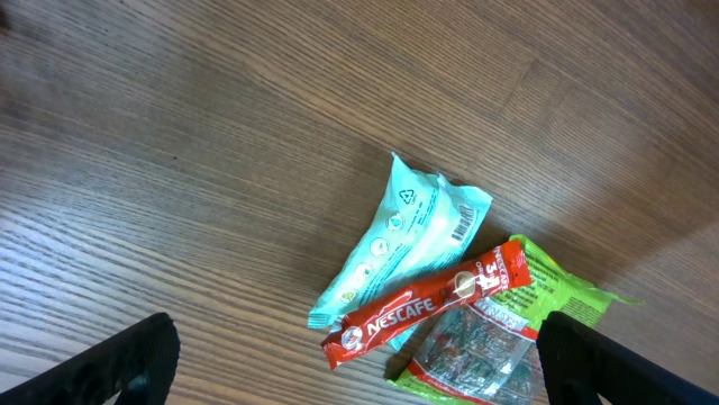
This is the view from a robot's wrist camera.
Q: Treating the picture as a map oriented with south at the top, which is further south: the green packet seen at (475, 366) or the teal packet seen at (430, 214)?
A: the teal packet
Q: Coming at the green packet seen at (475, 366) from the side nearest the gripper: is that from the right or left in the image?
A: left
Q: Cropping away the lower part of the picture bit by bit, which of the green packet seen at (475, 366) or the teal packet seen at (430, 214) is the last to remain?
A: the teal packet
